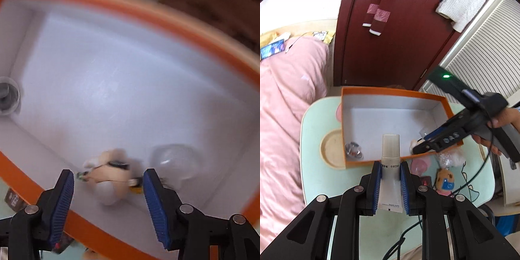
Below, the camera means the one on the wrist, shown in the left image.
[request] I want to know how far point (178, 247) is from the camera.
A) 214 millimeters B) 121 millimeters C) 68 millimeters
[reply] C) 68 millimeters
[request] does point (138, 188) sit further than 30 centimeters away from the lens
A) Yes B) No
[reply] B) No
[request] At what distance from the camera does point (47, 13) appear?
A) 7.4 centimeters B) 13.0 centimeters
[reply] B) 13.0 centimeters
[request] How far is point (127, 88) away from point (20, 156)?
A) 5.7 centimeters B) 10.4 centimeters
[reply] B) 10.4 centimeters
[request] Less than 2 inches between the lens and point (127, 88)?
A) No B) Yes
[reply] A) No
